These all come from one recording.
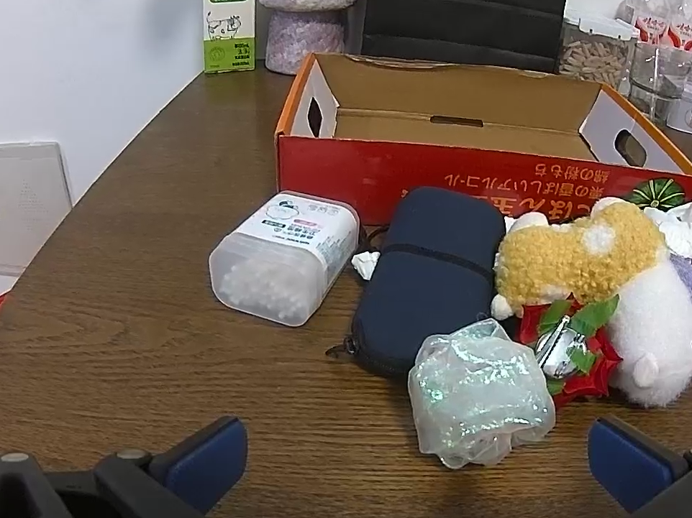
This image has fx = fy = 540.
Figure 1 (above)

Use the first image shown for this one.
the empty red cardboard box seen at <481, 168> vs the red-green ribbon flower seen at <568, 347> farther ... The empty red cardboard box
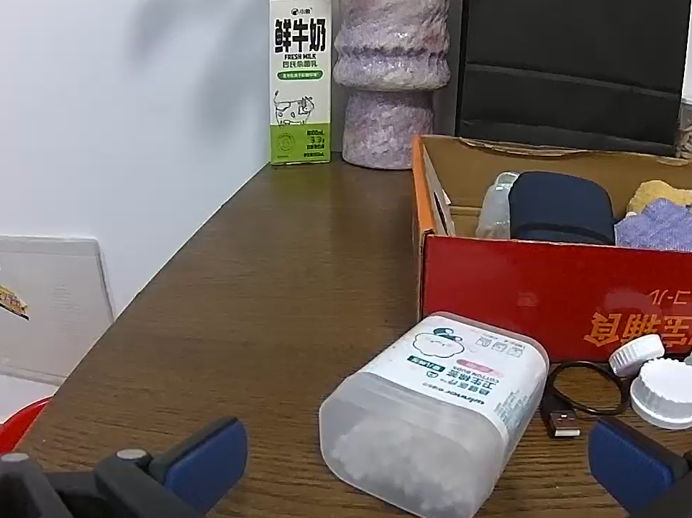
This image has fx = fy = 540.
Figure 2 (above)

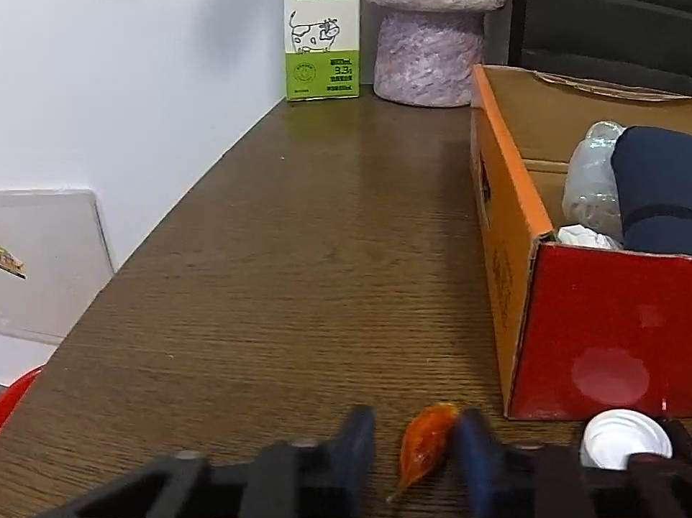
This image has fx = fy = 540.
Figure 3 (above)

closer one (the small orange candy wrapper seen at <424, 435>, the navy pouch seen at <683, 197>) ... The small orange candy wrapper
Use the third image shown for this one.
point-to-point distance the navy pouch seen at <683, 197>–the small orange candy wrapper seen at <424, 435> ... 15.1 cm
